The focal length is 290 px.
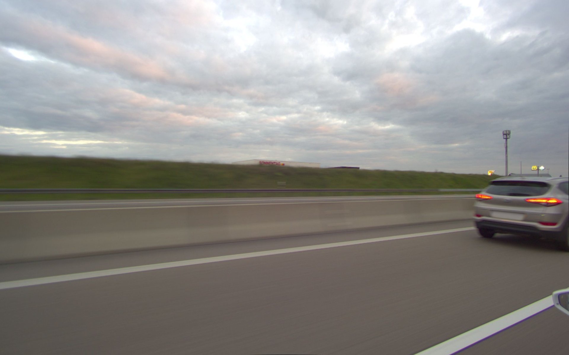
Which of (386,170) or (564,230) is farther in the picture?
(386,170)

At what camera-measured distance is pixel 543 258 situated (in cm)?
577

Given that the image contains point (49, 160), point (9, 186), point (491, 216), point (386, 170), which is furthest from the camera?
point (386, 170)

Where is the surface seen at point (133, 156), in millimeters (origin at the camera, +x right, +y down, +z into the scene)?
(-15409, -2227, 29299)

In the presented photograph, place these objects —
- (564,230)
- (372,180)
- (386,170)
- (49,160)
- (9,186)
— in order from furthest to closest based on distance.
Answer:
1. (386,170)
2. (372,180)
3. (49,160)
4. (9,186)
5. (564,230)

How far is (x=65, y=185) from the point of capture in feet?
75.8

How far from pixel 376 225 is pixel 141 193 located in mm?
18794

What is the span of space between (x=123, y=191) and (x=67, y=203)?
13.2ft

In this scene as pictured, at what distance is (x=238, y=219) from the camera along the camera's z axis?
6811 millimetres

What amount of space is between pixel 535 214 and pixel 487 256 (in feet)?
3.95

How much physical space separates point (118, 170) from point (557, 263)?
29181 millimetres

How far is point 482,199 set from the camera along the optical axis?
5.24m

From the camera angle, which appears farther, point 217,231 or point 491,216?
point 217,231

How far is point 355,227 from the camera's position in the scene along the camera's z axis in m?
8.46

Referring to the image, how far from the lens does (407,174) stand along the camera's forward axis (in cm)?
4733

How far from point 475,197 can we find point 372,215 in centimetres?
385

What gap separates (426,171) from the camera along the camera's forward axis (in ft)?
173

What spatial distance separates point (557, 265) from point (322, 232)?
4.71m

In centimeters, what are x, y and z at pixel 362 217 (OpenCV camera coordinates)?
(229, 110, 880)

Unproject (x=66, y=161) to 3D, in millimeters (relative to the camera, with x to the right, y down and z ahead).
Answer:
(-18887, -1484, 25052)

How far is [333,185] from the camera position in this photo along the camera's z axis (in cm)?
3665

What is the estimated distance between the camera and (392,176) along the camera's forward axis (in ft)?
147

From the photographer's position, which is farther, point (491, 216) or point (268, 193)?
point (268, 193)
